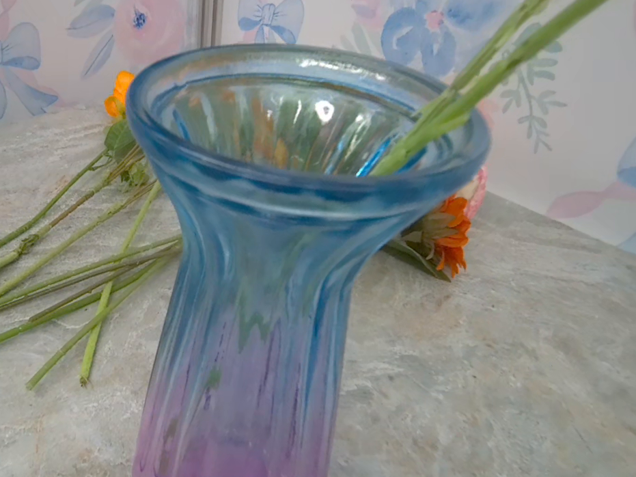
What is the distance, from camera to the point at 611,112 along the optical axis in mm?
587

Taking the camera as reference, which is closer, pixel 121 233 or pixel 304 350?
pixel 304 350

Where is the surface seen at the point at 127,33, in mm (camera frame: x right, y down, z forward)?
(-316, -323, 749)

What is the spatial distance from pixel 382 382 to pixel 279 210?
0.281 meters

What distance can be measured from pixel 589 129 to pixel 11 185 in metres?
0.620

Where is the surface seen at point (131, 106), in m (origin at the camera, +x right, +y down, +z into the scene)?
(-0.051, -0.035, 0.123)

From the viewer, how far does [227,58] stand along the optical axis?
169 mm

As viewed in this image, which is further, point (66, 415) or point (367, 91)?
point (66, 415)

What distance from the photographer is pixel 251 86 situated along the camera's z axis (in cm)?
17.1

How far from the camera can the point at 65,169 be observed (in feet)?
1.684

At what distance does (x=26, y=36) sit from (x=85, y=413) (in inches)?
22.97

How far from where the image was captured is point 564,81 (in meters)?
0.601

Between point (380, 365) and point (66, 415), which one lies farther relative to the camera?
point (380, 365)

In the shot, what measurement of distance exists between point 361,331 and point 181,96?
0.287 m

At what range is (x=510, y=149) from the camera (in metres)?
0.645

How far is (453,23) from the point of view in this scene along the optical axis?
25.44 inches

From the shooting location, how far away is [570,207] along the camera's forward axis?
629 mm

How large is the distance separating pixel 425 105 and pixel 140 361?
254mm

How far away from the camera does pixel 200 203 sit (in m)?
0.118

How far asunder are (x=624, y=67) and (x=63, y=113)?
2.121ft

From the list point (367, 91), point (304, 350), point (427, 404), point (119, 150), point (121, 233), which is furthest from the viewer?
point (119, 150)

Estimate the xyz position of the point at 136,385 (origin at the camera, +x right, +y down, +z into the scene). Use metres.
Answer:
(-0.127, 0.099, 0.303)

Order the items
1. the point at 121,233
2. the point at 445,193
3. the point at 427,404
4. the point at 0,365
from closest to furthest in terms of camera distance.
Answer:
1. the point at 445,193
2. the point at 0,365
3. the point at 427,404
4. the point at 121,233
